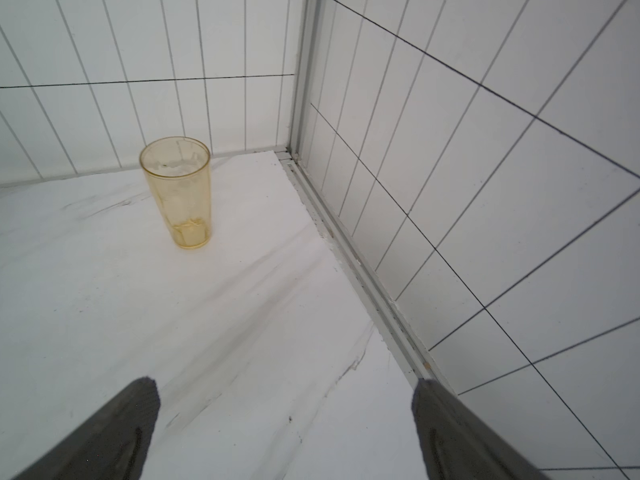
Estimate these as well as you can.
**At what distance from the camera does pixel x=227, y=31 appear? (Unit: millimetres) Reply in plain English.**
The depth of pixel x=227, y=31 is 444 millimetres.

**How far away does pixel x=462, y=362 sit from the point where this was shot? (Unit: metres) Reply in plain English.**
Seen from the camera, pixel x=462, y=362 lies at a depth of 0.376 metres.

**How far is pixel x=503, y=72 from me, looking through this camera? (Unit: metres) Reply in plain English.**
The range from the camera to pixel x=503, y=72 is 0.268 metres.

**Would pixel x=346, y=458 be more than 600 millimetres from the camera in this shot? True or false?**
false

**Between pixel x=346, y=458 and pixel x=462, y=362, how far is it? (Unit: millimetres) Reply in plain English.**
Going straight from pixel x=462, y=362 to pixel x=346, y=458 covers 193 millimetres.

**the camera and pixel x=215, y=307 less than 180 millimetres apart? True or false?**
false

